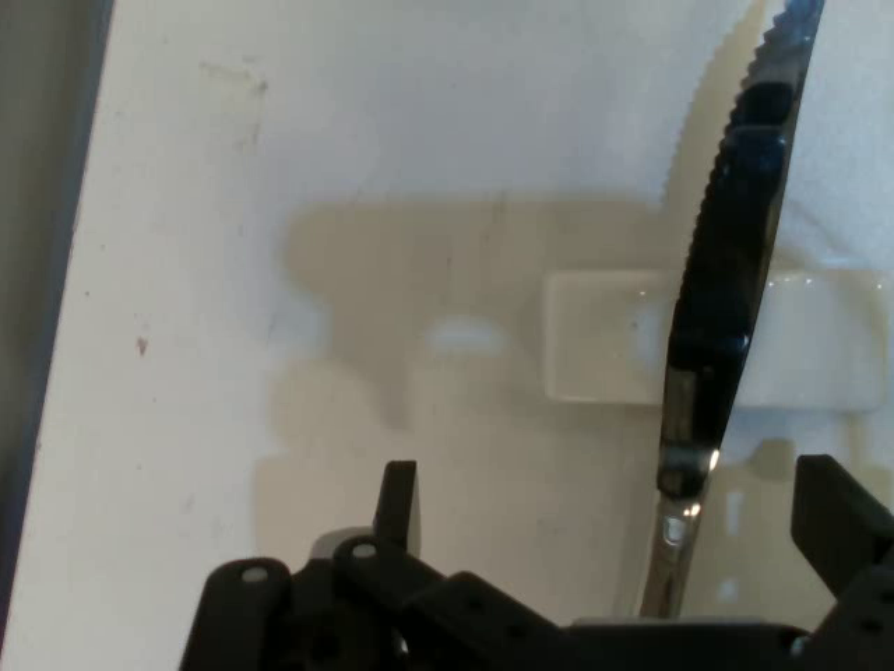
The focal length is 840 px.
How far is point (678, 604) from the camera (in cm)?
21.1
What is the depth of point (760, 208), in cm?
17.7
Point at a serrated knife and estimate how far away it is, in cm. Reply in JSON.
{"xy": [727, 280], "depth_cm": 18.2}
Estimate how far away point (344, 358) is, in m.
0.227
